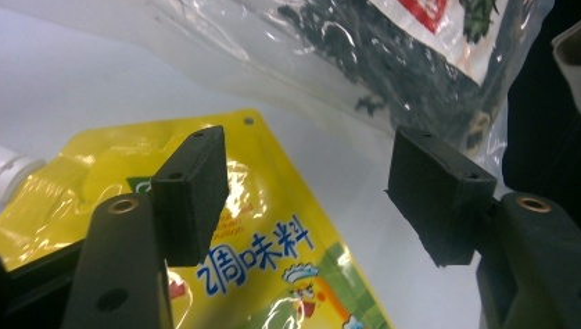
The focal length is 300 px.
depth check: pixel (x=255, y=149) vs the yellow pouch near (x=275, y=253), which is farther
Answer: pixel (x=255, y=149)
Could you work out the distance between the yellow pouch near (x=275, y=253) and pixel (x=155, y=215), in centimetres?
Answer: 7.5
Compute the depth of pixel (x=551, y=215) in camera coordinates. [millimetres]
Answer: 67
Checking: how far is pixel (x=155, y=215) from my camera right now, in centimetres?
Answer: 7.4
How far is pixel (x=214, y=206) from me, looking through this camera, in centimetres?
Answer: 9.2
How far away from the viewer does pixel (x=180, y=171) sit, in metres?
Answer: 0.078
